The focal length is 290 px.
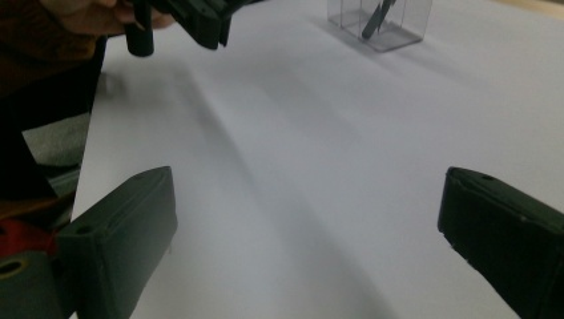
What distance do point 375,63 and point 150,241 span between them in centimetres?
28.6

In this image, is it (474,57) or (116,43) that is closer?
(474,57)

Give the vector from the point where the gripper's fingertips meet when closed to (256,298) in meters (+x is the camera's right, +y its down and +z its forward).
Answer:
(-0.022, 0.062, 0.035)

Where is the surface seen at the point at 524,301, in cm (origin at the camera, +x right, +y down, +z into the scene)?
(5.6, 3.2, 6.5)

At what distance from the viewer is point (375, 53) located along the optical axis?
0.31m

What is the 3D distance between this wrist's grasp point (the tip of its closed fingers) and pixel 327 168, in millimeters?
95

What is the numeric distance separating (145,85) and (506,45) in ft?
1.25

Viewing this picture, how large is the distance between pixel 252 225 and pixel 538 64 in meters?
0.29

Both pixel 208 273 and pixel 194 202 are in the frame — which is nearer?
pixel 208 273

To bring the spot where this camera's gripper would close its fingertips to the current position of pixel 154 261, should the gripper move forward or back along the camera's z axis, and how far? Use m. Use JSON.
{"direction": "back", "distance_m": 0.035}

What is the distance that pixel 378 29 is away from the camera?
0.983 feet

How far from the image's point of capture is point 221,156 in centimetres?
22.7

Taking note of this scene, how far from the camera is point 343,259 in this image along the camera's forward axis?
0.510 ft

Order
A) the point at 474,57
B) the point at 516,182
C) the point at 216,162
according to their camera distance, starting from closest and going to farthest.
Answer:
1. the point at 516,182
2. the point at 216,162
3. the point at 474,57

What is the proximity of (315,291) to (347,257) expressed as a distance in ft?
0.08

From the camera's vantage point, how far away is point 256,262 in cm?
16.0

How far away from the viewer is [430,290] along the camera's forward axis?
0.14 meters

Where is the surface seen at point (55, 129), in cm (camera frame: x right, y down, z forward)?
(-119.4, -16.2, 151.4)

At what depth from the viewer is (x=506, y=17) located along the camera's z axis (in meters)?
0.33

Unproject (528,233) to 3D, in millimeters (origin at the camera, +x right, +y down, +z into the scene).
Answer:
(55, 16, 63)

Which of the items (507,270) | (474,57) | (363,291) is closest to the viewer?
(507,270)

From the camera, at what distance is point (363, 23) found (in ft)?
1.03

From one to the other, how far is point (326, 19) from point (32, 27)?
32.5 cm

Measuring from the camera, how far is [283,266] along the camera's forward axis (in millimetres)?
157

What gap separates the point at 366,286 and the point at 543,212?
96 mm

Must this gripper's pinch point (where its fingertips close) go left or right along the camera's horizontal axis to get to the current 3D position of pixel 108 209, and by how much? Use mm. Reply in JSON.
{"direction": "left", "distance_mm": 49}
